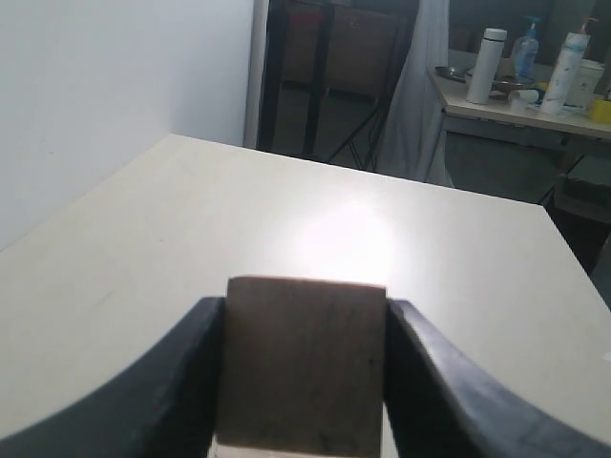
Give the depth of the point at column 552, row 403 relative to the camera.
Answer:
approximately 17.3 inches
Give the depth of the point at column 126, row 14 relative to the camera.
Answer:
approximately 26.7 inches
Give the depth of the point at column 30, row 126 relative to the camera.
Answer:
approximately 20.6 inches
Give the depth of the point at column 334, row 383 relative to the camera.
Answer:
approximately 3.1 inches
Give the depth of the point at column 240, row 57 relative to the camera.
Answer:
approximately 51.6 inches
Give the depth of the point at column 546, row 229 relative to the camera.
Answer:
approximately 30.4 inches
